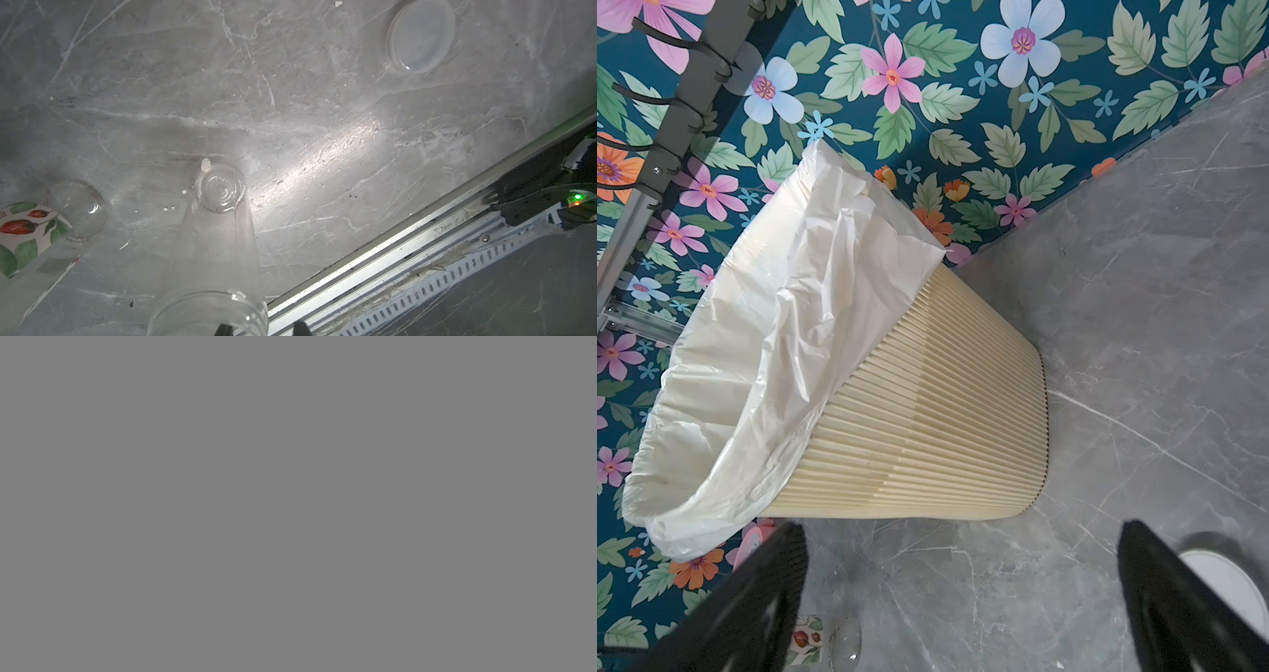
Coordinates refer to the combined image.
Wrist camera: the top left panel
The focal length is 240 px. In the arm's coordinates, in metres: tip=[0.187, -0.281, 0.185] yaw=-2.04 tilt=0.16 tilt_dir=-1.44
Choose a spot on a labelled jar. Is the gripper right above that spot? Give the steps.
Labelled jar: pixel (14, 241)
Spot straight below the gripper: (246, 185)
Offset right in the image ~ -0.163 m
Offset up in the image ~ -0.004 m
Image right, in the arm's axes = (cos(yaw), sin(yaw)) = (cos(-2.04), sin(-2.04)) = (-0.452, -0.892)
Image up, in the arm's axes = (-sin(yaw), cos(yaw)) = (0.892, -0.452)
Move = offset right * image right + offset up * image up = -0.163 * (-0.452, -0.892) + (-0.004) * (0.892, -0.452) = (0.070, 0.147) m
Goal = tip + move = (0.187, -0.281) + (0.070, 0.147) = (0.257, -0.134) m
Length of the move = sqrt(0.070**2 + 0.147**2) = 0.163 m
Lined up (within 0.02 m)? 0.163 >= 0.02, so no
